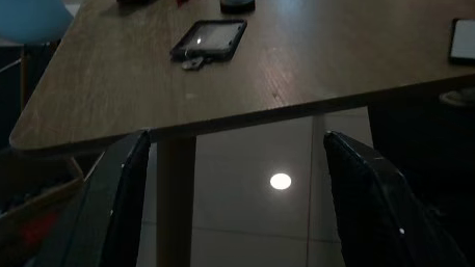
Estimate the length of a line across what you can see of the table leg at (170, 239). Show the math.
True span ≈ 4.7 cm
Edge pixels: (157, 239), (190, 240)
Apparent span = √((190 - 157)² + (240 - 239)²) = 33 px
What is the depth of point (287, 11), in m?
0.530
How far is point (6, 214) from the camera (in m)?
1.103
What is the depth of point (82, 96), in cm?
40.8
